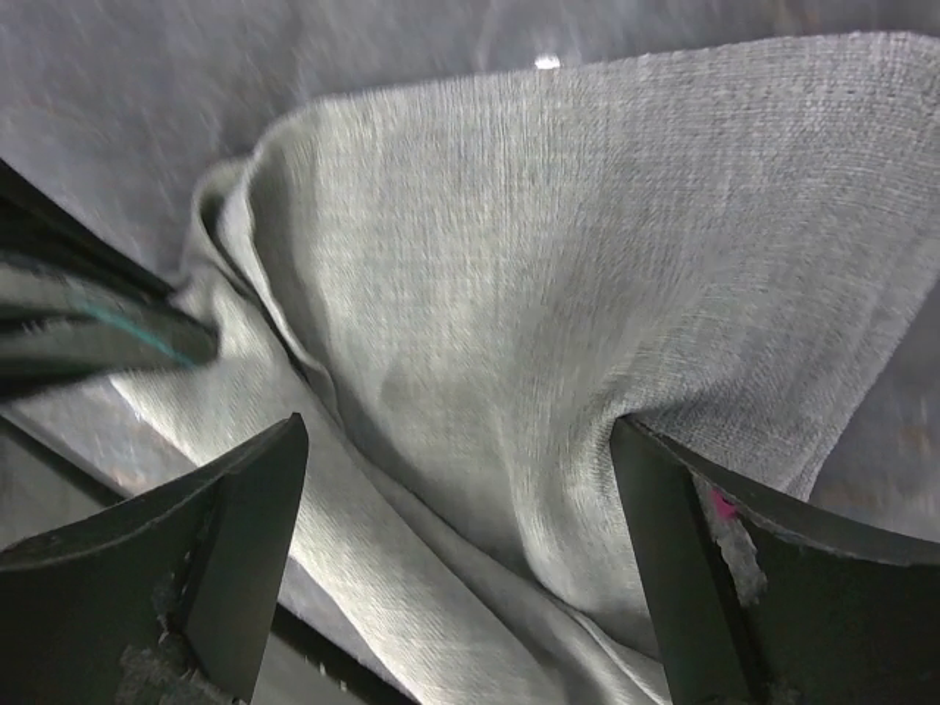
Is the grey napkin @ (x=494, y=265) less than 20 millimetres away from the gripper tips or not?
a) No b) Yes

a

